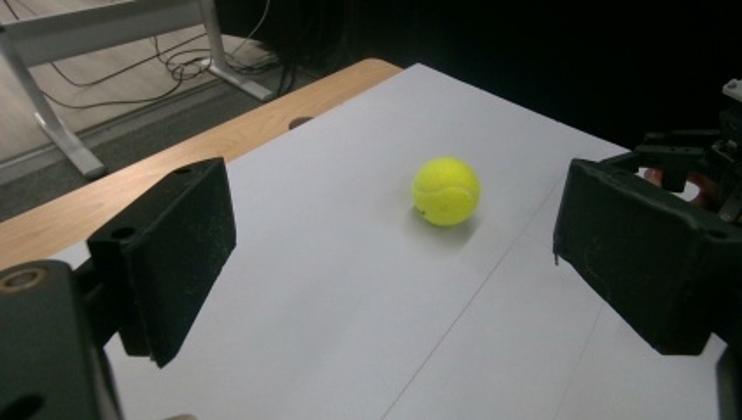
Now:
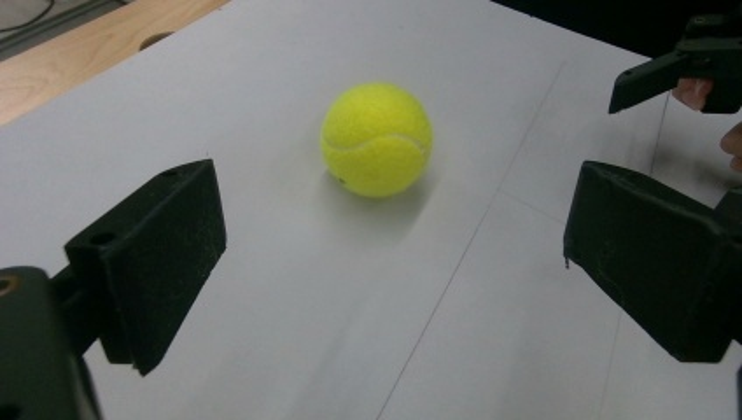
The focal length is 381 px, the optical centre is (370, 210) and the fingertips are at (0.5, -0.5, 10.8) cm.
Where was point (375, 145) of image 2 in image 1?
[447, 191]
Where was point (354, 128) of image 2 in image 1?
[435, 181]
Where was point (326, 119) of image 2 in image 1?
[416, 176]
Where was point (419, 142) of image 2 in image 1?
[472, 193]
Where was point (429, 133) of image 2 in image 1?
[478, 189]
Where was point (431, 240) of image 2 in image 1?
[475, 256]
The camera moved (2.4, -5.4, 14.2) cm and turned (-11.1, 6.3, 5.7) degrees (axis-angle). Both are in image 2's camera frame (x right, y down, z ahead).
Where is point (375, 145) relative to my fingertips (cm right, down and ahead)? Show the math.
Match in image 1: (447, 191)
Lens distortion: small
Without the rotation = (447, 191) rotated by (11.1, -6.3, -5.7) degrees = (400, 111)
Disparity in y = 111 - 145 = -34 px
Pixels from centre = 111 - 210 = -99 px
Depth = (focal length · move down - pixels from centre · move ahead) / disparity = (381 · (-5.4) - (-99) · 14.2) / (-34) = (-2057.4 - (-1405.8)) / (-34) = -651.6 / (-34) = 19.2 cm
Right of the camera = (x - centre x) · depth / focal length = (375 - 370) · 19.2 / 381 = 0.3 cm
Down from the camera = (y - centre y) · depth / focal length = (145 - 210) · 19.2 / 381 = -3.3 cm
Offset = (right, down, depth) - fingertips = (0.3, -3.3, 19.2) - (0.5, -0.5, 10.8) = (-0.2, -2.8, 8.4) cm
Between the fingers? no
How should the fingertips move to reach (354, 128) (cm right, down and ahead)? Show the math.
Match in image 1: (435, 181)
Lens distortion: small
Without the rotation = (435, 181) rotated by (11.1, -6.3, -5.7) degrees = (387, 101)
Disparity in x = 387 - 354 = 33 px
Pixels from centre = 387 - 370 = 17 px
Depth = (focal length · move right - pixels from centre · move ahead) / disparity = (381 · 2.4 - 17 · 14.2) / 33 = (914.4 - 241.4) / 33 = 673 / 33 = 20.4 cm
Right of the camera = (x - centre x) · depth / focal length = (354 - 370) · 20.4 / 381 = -0.9 cm
Down from the camera = (y - centre y) · depth / focal length = (128 - 210) · 20.4 / 381 = -4.4 cm
Offset = (right, down, depth) - fingertips = (-0.9, -4.4, 20.4) - (0.5, -0.5, 10.8) = (-1.4, -3.9, 9.6) cm
Between the fingers? no
